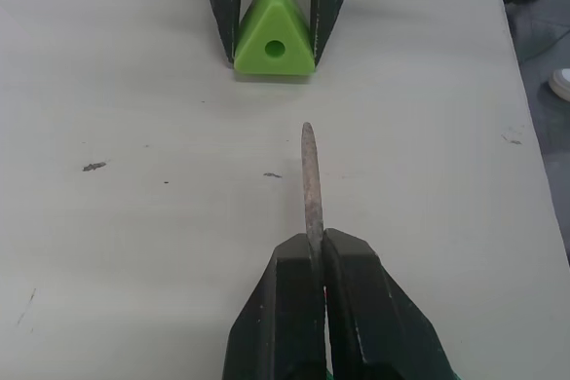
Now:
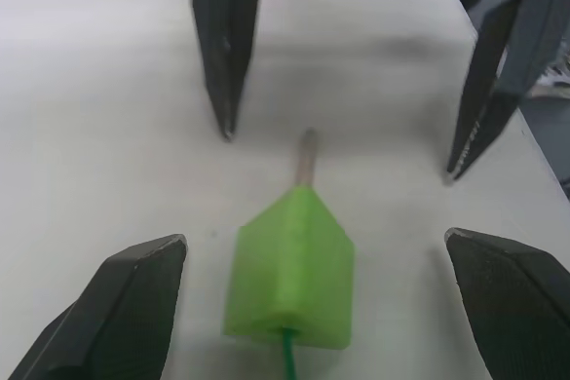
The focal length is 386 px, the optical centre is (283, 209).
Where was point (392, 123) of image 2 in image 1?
[403, 11]
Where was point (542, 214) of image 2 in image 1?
[494, 82]
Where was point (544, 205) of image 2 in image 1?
[498, 77]
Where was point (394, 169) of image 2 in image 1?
[397, 38]
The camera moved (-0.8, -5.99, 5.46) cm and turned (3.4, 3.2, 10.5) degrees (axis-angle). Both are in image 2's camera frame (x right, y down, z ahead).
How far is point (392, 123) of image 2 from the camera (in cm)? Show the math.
Match in image 1: (403, 11)
Lens distortion: small
Without the rotation = (403, 11) rotated by (-3.4, -3.2, -10.5) degrees = (343, 26)
Shift in y = 26 - 123 = -97 px
Pixels from centre = 26 - 209 = -183 px
Depth = (focal length * move down - pixels from centre * move ahead) / shift = (386 * (-5.99) - (-183) * 5.46) / (-97) = (-2312.14 - (-999.18)) / (-97) = -1312.96 / (-97) = 13.5 cm
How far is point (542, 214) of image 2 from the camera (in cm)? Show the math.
Match in image 1: (494, 82)
Lens distortion: small
Without the rotation = (494, 82) rotated by (-3.4, -3.2, -10.5) degrees = (440, 77)
Shift in y = 77 - 214 = -137 px
Pixels from centre = 77 - 209 = -132 px
Depth = (focal length * move down - pixels from centre * move ahead) / shift = (386 * (-5.99) - (-132) * 5.46) / (-137) = (-2312.14 - (-720.72)) / (-137) = -1591.42 / (-137) = 11.6 cm
